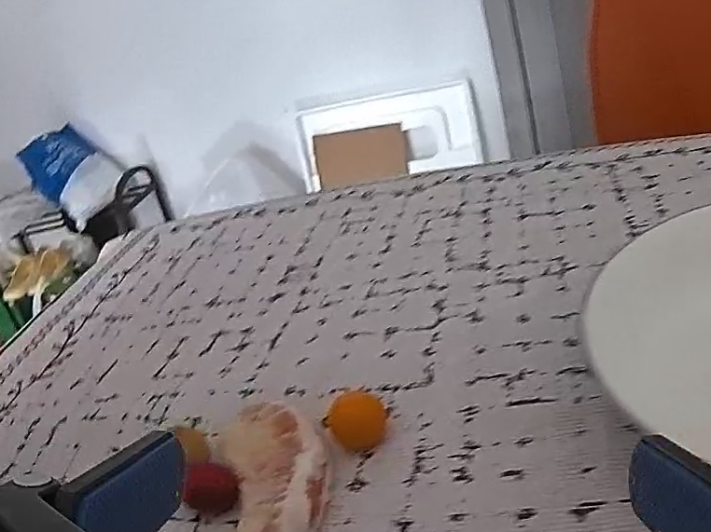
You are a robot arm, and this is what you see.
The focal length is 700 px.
Prompt: Tallying items from right to left across the image, does the red fruit at pixel (209, 487) get tallied before the small orange fruit at pixel (355, 416)? Return JSON.
Response: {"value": "no"}

Prompt: Is a leftward move in the image the correct choice for getting from the small orange fruit at pixel (355, 416) to the red fruit at pixel (209, 487)? Return JSON.
Response: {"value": "yes"}

